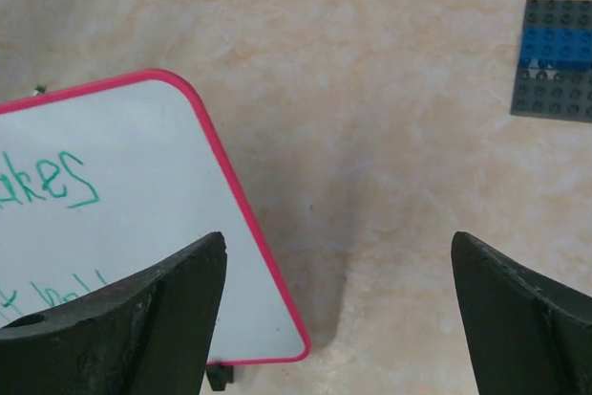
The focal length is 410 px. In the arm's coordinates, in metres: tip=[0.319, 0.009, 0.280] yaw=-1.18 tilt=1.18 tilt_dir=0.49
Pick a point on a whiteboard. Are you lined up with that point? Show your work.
Whiteboard: pixel (93, 182)
Where the gripper would land if it went straight down: (409, 284)
Error right in the picture ≈ -0.202 m
Error up in the picture ≈ 0.062 m
Picture right, in the arm's axes = (cos(yaw), sin(yaw)) = (cos(-1.18), sin(-1.18)) = (0.381, -0.925)
Picture up, in the arm's axes = (-sin(yaw), cos(yaw)) = (0.925, 0.381)
Move = error right · picture right + error up · picture up = -0.202 · (0.381, -0.925) + 0.062 · (0.925, 0.381) = (-0.020, 0.210) m
New position = tip + move = (0.319, 0.009) + (-0.020, 0.210) = (0.299, 0.219) m
Length of the move = √((-0.020)² + 0.210²) = 0.211 m
Lined up (within 0.02 m)? 0.211 ≥ 0.02, so no
